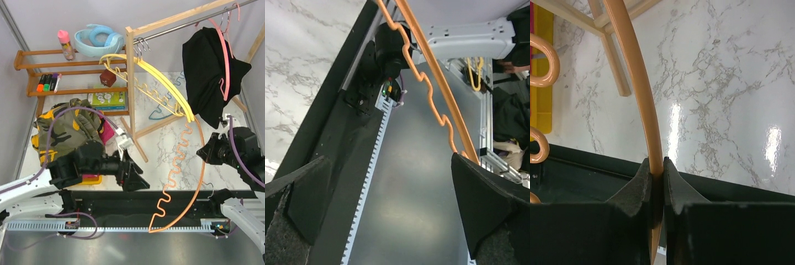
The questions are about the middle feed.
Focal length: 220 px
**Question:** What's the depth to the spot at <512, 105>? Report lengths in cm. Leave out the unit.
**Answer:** 111.2

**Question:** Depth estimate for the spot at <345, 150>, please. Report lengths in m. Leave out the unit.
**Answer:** 0.416

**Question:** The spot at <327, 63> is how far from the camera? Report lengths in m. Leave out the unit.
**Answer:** 0.451

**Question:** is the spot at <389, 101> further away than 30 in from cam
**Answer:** No.

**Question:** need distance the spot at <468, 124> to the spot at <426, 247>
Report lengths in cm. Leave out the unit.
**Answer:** 42.9

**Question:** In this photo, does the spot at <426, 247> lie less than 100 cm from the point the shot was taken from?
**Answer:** Yes.

